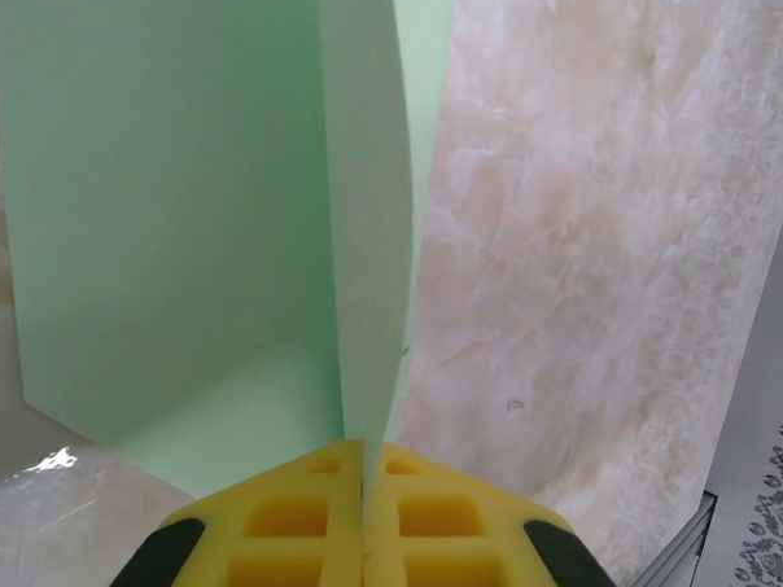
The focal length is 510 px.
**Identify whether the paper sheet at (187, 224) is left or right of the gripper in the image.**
left

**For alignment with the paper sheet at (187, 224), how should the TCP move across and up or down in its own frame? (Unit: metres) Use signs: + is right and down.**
-0.034, -0.039

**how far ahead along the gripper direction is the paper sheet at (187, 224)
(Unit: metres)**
0.023

